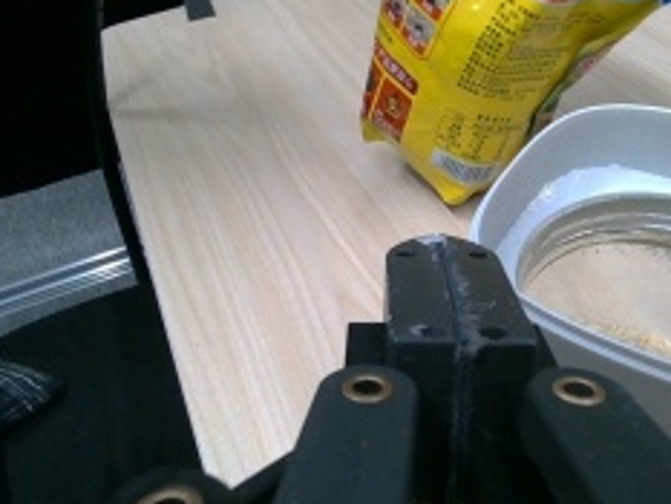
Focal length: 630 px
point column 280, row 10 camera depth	47.7 cm
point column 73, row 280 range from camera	128.4 cm
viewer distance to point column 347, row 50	41.5 cm
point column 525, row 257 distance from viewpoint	14.3 cm
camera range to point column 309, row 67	40.4 cm
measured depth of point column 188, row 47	45.1 cm
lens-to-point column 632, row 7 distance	21.0 cm
